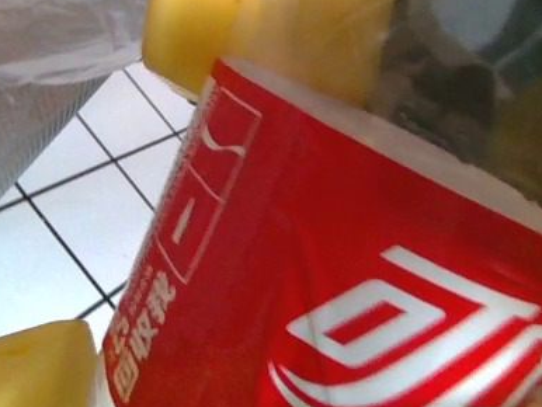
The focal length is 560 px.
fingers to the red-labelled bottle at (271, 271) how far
Close to 39 mm.
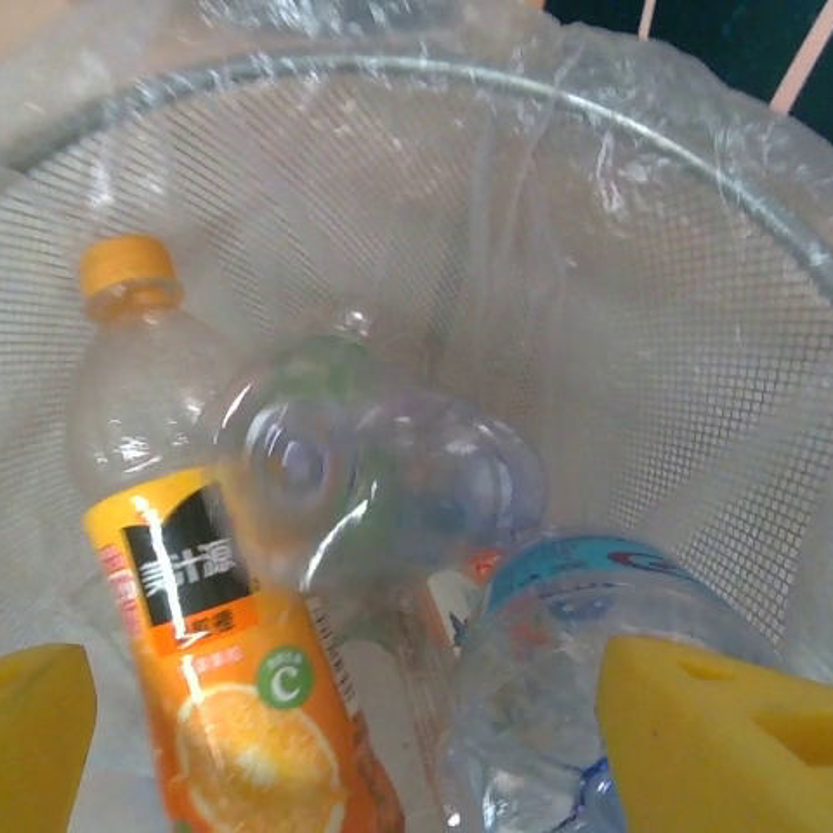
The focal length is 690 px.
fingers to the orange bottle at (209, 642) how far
Close to 93 mm.
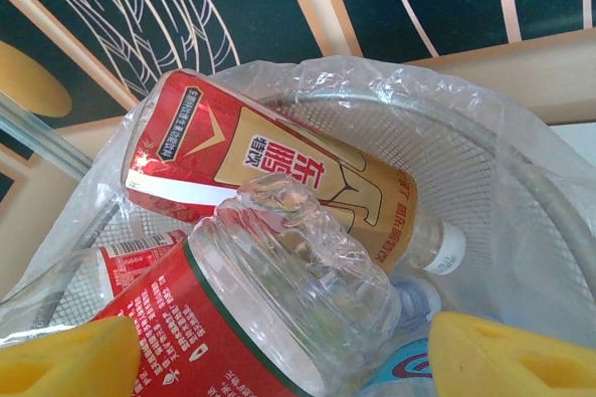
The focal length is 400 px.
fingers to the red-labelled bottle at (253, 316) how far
Close to 12 mm.
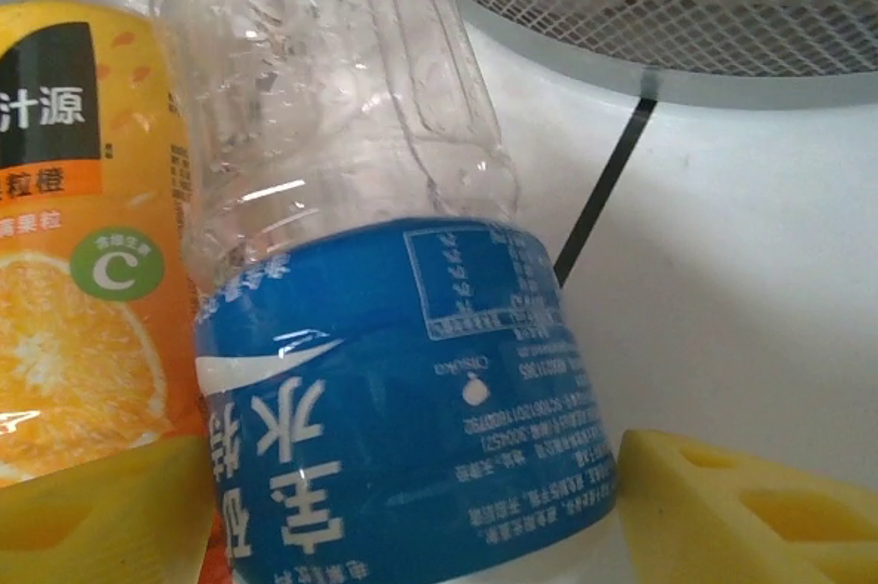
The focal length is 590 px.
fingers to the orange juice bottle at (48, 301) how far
Close to 71 mm.
